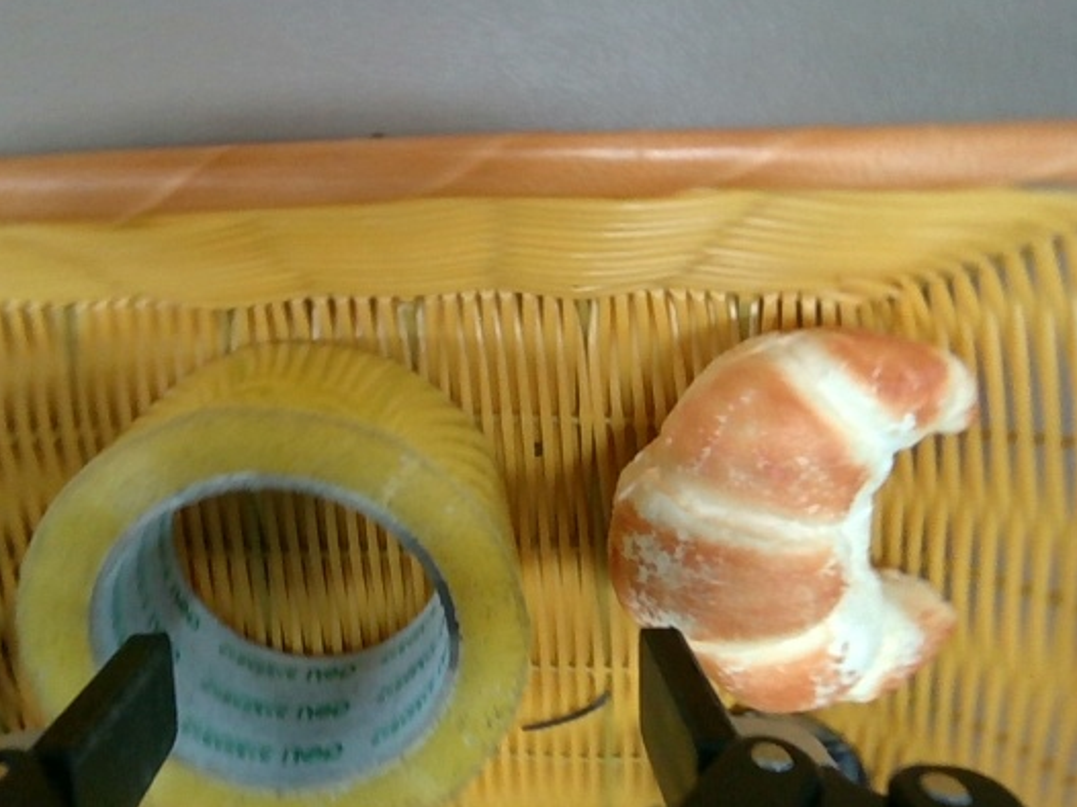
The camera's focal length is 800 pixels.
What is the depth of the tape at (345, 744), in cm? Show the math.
Actual size ≈ 10.8 cm
Edges: (117, 441), (480, 768)
Apparent size = √((480 - 117)² + (768 - 441)²) = 489 px
Distance from the camera = focal length × actual size / apparent size = 800 × 10.8 / 489 = 17.7 cm
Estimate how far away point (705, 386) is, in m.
0.175
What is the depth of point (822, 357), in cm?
16.4
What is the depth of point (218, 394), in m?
0.167
